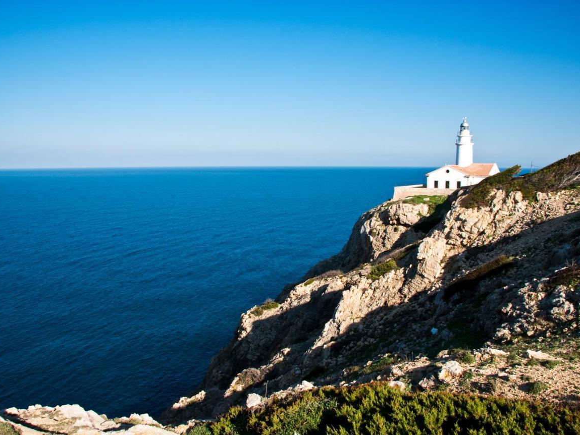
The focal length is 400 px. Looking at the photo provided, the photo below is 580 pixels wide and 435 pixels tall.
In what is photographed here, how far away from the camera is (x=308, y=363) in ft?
81.4

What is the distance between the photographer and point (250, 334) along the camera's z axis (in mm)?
34080

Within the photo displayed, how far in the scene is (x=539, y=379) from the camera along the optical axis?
1297cm

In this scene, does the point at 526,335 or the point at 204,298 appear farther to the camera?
the point at 204,298

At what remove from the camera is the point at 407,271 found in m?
28.2

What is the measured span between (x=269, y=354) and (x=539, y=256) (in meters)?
20.8

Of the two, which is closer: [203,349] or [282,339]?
[282,339]

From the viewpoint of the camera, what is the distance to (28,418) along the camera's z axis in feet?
49.1

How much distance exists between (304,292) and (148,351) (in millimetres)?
18946

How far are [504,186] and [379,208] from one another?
15.8 meters

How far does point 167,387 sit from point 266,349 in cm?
1106

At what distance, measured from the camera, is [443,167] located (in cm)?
5482

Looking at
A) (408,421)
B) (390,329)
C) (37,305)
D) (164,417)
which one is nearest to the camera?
(408,421)

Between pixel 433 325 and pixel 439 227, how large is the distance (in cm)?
1005

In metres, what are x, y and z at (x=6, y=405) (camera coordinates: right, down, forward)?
(-23.30, 15.45, 33.07)

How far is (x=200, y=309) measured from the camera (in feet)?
168

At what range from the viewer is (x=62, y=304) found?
50916 millimetres

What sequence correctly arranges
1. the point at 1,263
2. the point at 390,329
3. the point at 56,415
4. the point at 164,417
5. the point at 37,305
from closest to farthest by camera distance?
the point at 56,415
the point at 390,329
the point at 164,417
the point at 37,305
the point at 1,263

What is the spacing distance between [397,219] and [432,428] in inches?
1238

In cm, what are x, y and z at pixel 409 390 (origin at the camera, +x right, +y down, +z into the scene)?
(417, 607, 1400)

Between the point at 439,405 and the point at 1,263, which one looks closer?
the point at 439,405

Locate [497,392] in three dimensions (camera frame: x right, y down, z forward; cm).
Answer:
(663, 558, 1274)

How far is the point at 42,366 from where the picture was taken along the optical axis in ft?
126
